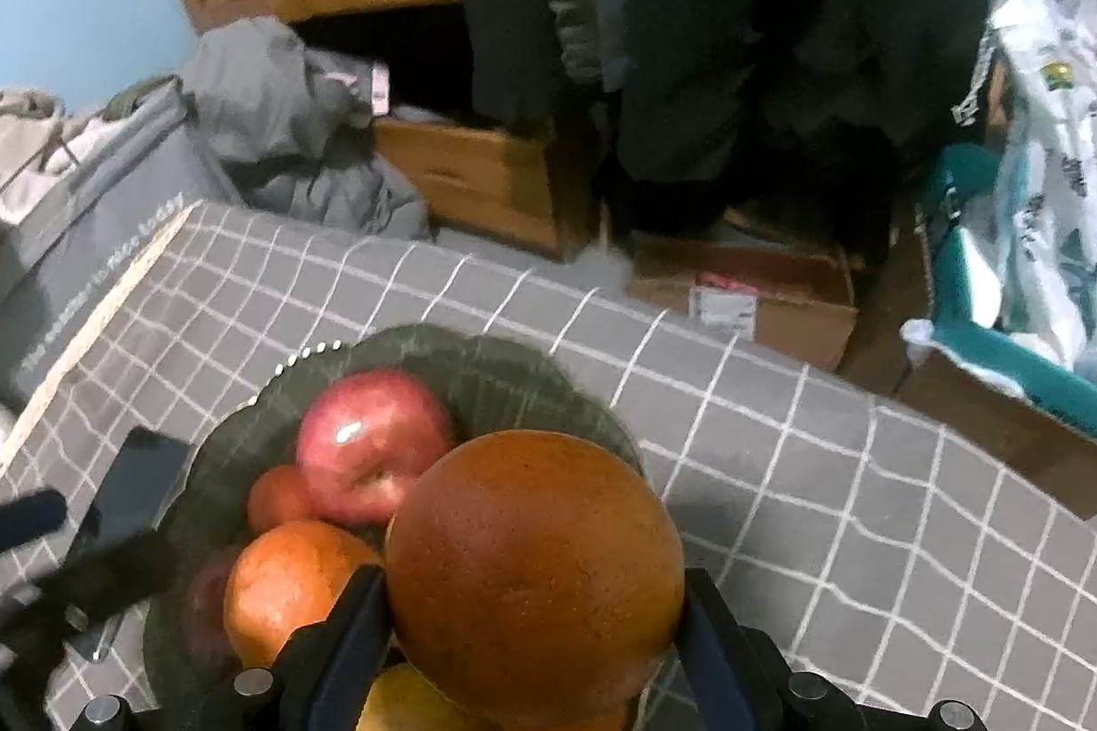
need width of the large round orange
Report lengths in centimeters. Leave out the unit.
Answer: 6
